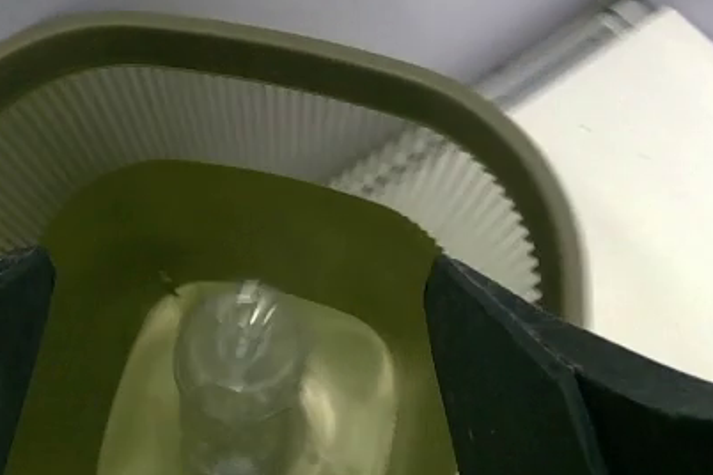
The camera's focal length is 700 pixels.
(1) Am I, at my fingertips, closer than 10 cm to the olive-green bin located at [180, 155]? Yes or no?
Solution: No
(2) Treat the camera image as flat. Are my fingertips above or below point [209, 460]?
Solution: Above
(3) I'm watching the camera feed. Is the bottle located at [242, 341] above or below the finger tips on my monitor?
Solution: Below
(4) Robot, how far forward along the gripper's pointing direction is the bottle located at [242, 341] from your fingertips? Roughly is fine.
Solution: 13 cm
